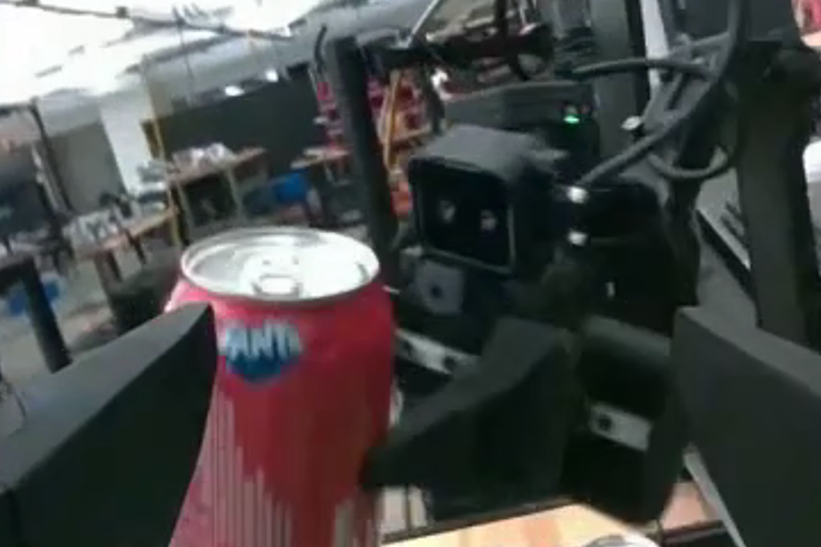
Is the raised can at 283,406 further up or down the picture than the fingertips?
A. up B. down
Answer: B
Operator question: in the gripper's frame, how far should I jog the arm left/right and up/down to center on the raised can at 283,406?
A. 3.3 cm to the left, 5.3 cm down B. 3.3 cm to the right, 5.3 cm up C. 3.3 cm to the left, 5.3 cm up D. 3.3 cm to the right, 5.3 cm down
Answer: A
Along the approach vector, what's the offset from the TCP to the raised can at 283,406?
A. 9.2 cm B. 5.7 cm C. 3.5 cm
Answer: B
